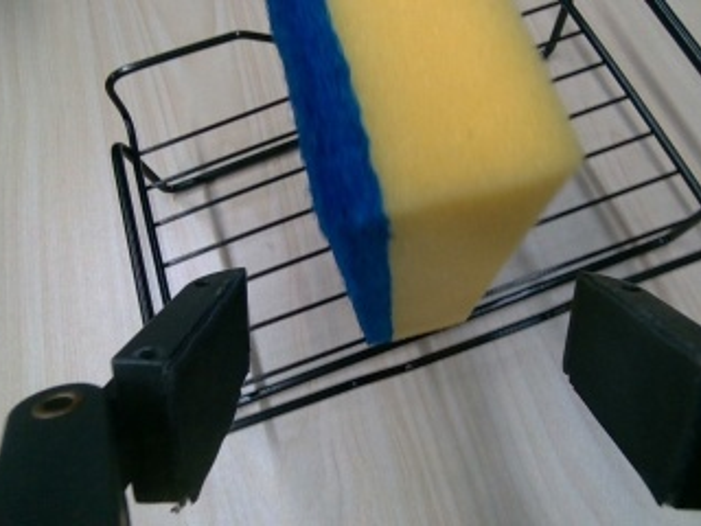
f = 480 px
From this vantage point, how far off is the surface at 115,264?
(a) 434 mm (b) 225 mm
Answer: b
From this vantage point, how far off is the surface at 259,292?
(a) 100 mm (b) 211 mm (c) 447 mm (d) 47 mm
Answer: b
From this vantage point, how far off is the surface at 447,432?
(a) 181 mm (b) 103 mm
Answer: a
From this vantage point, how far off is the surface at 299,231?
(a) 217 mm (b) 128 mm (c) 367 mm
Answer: a
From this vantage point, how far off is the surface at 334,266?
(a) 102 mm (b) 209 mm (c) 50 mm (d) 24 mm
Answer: b
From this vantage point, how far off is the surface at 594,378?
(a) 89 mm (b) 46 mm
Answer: a
